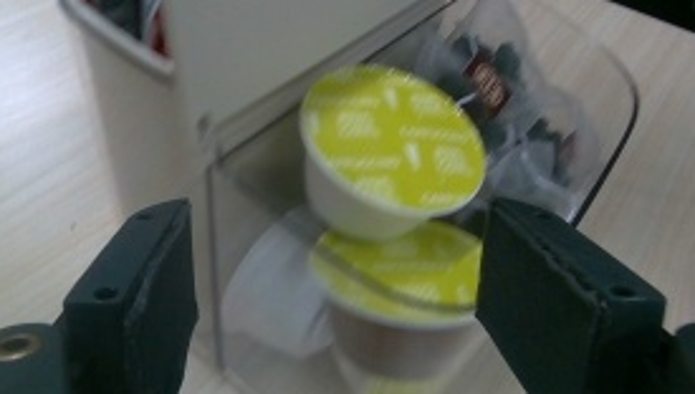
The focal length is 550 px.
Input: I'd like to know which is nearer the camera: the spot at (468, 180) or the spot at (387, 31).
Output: spot at (468, 180)
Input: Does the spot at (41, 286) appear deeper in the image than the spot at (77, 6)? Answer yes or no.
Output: Yes
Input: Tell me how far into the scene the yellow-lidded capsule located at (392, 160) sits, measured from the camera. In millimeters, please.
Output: 154
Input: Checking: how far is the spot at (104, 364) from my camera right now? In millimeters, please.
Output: 62
